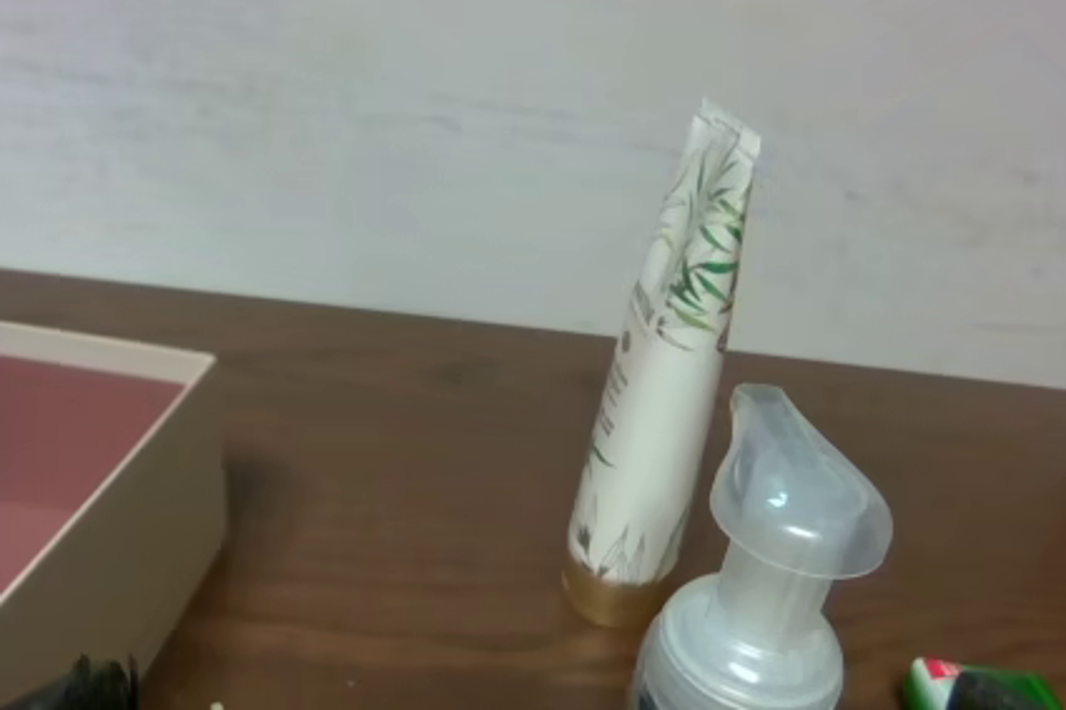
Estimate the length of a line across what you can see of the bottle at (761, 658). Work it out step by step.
Actual size ≈ 4.1 cm
Endpoints: (651, 629), (841, 679)
Apparent size = sqrt((841 - 651)^2 + (679 - 629)^2) = 196 px
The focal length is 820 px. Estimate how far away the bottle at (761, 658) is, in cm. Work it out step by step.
Distance = focal length * actual size / apparent size = 820 * 4.1 / 196 = 17.2 cm
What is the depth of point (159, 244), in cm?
57.8
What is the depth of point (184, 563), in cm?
31.9
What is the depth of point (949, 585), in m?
0.41
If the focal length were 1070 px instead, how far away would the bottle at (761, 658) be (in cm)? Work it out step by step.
Distance = focal length * actual size / apparent size = 1070 * 4.1 / 196 = 22.4 cm
